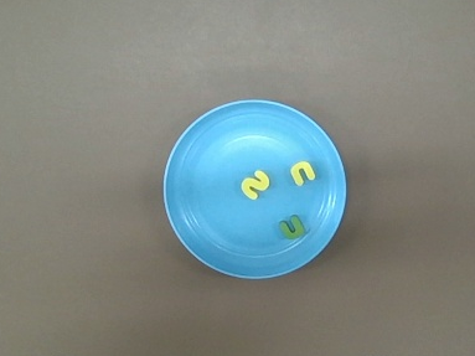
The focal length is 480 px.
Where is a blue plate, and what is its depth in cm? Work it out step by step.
Pixel: (207, 225)
Edge pixels: (164, 189), (346, 189)
Span in pixels = 346 − 164 = 182 px
Real span ≈ 19.8 cm
Distance = focal length × real span / span in pixels = 480 × 19.8 / 182 = 52.2 cm
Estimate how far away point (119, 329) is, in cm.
57.8
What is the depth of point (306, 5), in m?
0.509
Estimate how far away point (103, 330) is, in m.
0.578
